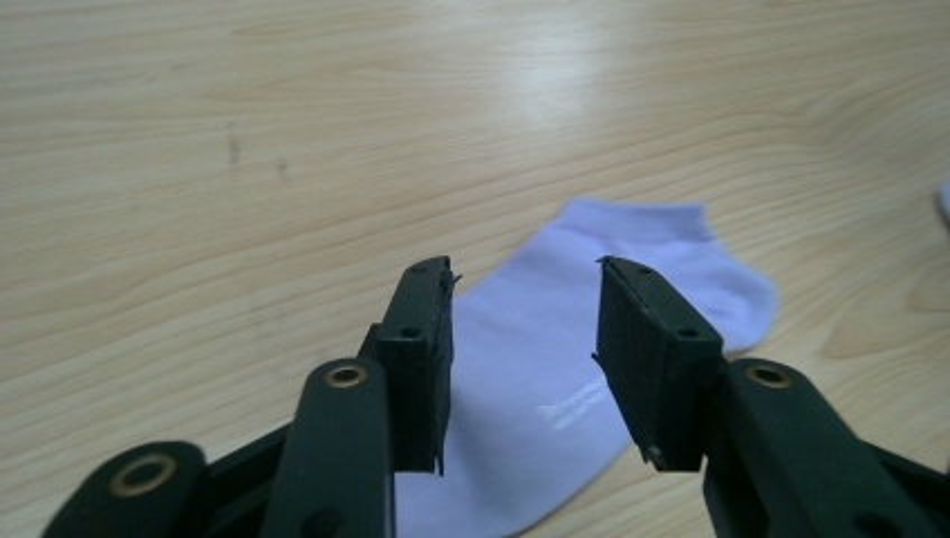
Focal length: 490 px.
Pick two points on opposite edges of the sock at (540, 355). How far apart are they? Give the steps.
True size ≈ 8.0 cm
Edges: (480, 283), (620, 452)
Size in the image = √((620 − 480)² + (452 − 283)²) = 219 px
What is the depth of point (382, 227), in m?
0.21
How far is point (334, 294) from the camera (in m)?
0.19
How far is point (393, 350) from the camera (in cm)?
7.3
